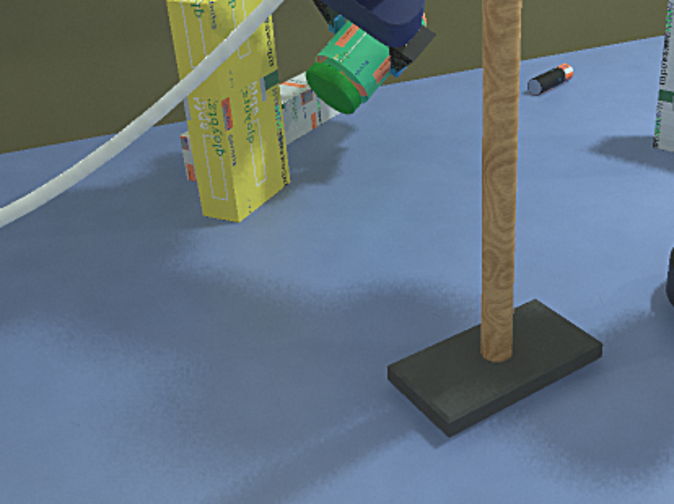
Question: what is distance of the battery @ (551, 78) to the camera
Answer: 95.8 centimetres

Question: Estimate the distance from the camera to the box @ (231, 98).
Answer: 69.3 centimetres

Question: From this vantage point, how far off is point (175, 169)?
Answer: 84.5 centimetres

